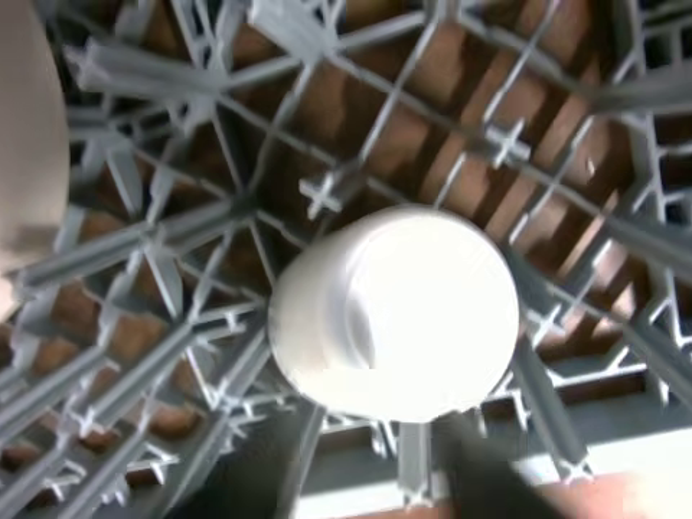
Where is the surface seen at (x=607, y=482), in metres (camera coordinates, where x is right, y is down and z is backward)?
(0.145, 0.124, -0.252)

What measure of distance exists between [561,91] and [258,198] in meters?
0.144

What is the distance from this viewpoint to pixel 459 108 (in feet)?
0.681

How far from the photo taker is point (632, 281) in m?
0.218

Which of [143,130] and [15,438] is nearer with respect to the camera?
[143,130]

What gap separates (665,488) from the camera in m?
0.249

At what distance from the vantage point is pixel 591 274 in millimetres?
207

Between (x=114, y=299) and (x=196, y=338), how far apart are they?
4.6 cm

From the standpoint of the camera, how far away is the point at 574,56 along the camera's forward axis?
196 mm

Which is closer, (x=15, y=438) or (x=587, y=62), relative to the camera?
(x=587, y=62)

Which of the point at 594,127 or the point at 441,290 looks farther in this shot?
the point at 594,127

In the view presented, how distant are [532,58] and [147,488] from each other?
0.307 meters

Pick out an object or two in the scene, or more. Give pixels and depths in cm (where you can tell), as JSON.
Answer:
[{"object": "cup", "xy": [391, 312], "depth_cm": 12.5}, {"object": "rack", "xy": [182, 216]}]

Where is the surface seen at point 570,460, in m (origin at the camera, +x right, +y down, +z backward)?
(0.077, 0.069, -0.156)

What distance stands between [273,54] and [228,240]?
8.8 cm

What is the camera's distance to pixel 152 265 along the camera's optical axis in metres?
0.232

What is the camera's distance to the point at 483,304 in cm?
12.4

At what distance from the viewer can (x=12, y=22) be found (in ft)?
0.519
